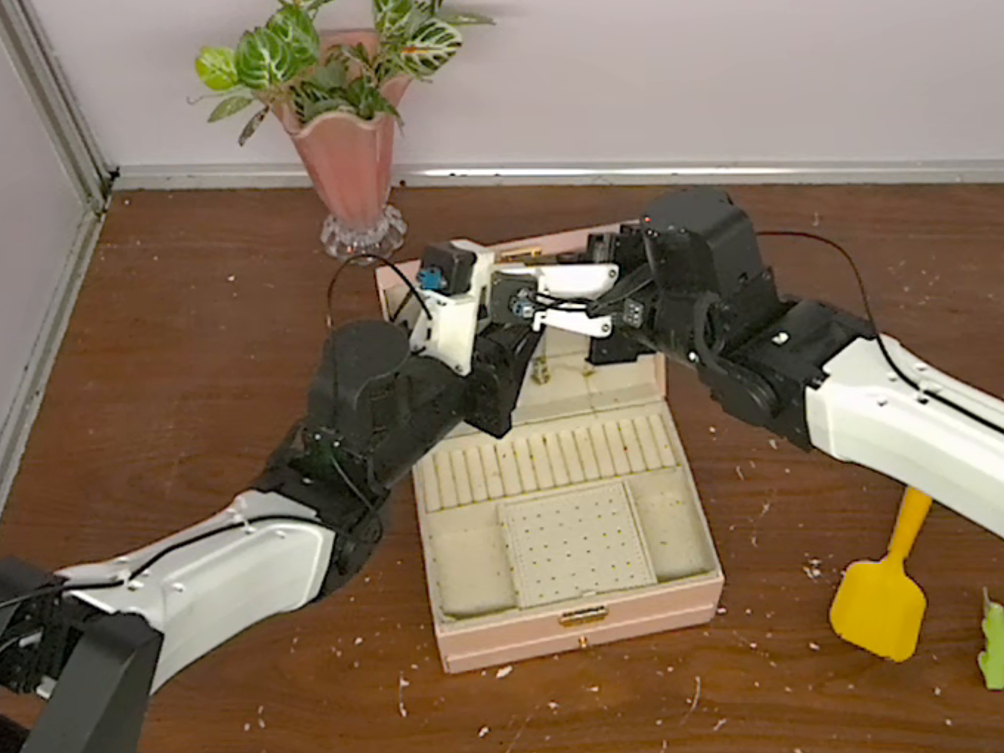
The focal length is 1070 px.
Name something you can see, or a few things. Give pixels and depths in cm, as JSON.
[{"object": "potted plant pink vase", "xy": [338, 93], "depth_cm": 103.4}]
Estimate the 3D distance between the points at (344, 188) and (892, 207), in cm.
61.0
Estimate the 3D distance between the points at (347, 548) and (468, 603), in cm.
22.5
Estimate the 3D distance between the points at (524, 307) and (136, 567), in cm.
28.7
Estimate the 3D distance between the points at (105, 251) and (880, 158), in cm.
88.9
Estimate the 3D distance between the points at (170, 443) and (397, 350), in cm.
44.7
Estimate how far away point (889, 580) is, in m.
0.921
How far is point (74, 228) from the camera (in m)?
1.266
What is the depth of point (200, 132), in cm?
94.1
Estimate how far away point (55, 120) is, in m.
1.173
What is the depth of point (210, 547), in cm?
57.2
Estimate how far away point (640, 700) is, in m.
0.863
